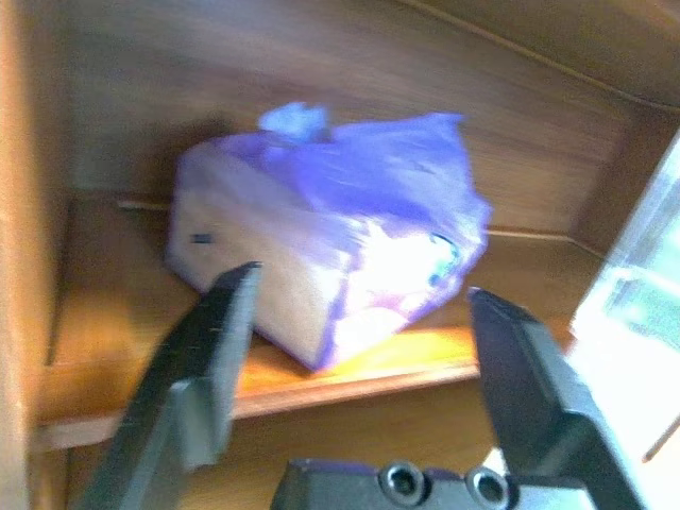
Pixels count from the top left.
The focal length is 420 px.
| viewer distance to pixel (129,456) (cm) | 6.3 |
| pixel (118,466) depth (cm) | 6.1 |
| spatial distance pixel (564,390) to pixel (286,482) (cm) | 5.0 |
